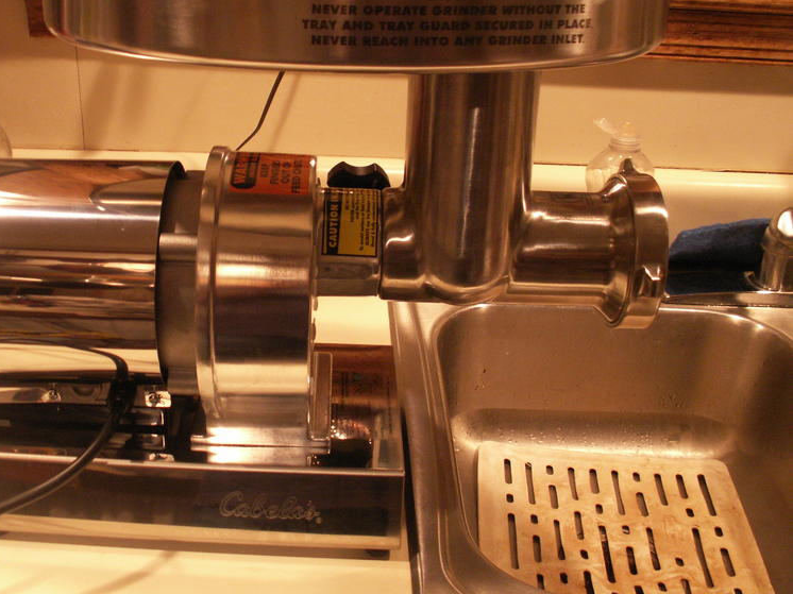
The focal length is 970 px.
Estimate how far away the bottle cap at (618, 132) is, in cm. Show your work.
Edges: (596, 127), (639, 136)
True size: about 4.5 cm
Size in pixels = sqrt((639 - 596)^2 + (136 - 127)^2) = 44 px
Depth = focal length * true size / size in pixels = 970 * 4.5 / 44 = 99.2 cm
